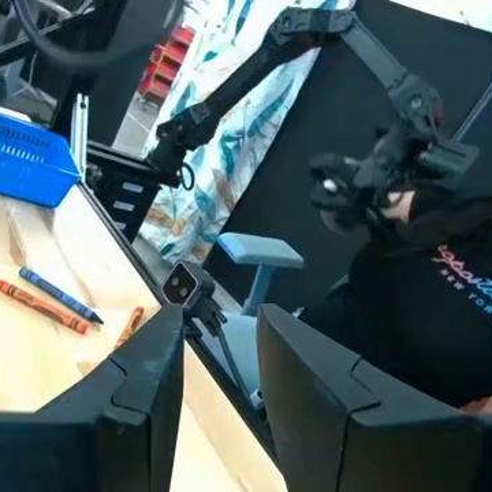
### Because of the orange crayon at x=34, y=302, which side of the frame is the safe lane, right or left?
right

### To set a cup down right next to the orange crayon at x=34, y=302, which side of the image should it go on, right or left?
left

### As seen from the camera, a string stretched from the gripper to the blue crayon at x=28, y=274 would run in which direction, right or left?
left

